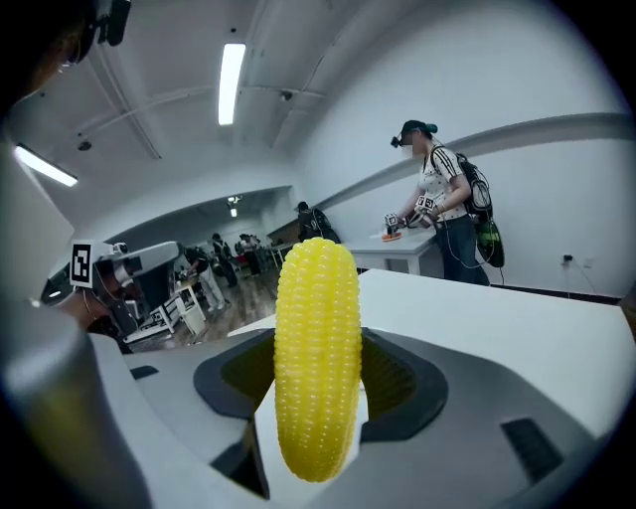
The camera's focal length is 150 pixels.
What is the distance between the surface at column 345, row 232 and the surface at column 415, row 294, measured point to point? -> 2.46 meters
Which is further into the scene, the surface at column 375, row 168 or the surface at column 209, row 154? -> The surface at column 209, row 154
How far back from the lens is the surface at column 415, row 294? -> 0.37 meters
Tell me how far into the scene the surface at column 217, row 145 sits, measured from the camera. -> 2.38 meters
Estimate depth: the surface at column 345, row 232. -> 2.76 meters
